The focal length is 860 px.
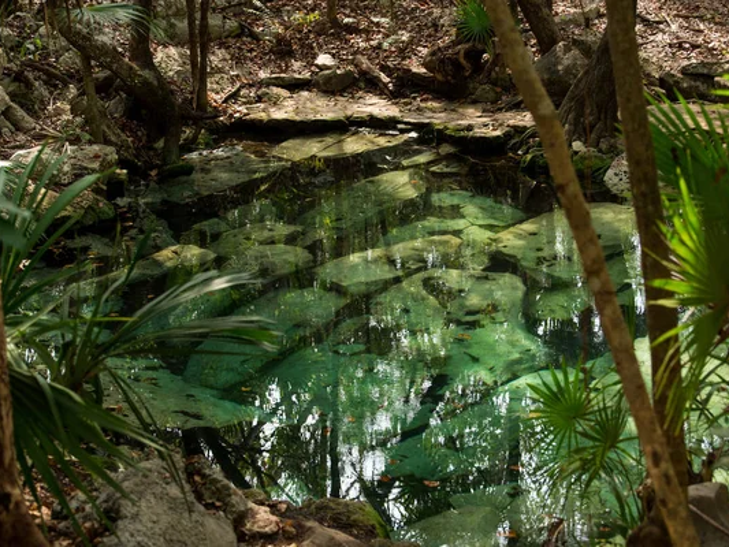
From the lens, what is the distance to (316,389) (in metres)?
4.76

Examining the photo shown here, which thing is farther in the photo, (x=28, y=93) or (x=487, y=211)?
(x=28, y=93)

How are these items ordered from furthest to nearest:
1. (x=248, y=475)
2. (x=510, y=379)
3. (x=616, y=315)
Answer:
1. (x=510, y=379)
2. (x=248, y=475)
3. (x=616, y=315)

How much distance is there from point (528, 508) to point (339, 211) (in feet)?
15.7

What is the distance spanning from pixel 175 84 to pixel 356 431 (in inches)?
304

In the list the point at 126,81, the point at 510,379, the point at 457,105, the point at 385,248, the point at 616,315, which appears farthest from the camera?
the point at 457,105

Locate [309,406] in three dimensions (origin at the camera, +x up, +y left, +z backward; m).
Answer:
(-0.71, 0.29, -4.57)

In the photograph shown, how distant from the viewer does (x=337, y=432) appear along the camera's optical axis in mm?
4314

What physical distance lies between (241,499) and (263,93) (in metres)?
9.12

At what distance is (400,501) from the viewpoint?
148 inches

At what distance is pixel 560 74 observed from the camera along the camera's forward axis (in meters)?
9.59

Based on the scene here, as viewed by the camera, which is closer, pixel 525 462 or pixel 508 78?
pixel 525 462

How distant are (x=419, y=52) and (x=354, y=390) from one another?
843cm

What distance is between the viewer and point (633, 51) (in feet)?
5.78

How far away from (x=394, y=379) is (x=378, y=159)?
5.22 m

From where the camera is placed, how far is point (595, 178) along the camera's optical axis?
27.6 ft

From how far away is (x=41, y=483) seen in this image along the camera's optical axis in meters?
2.88

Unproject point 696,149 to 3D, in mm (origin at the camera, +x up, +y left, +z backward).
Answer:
(279, -750, -1936)

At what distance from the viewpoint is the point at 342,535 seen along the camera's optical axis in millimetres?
3001

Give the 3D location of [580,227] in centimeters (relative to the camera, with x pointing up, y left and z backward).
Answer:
(8, -39, -157)

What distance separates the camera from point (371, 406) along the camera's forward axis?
457 cm

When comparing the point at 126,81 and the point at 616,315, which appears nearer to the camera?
the point at 616,315

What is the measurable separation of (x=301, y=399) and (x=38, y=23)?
7626 mm
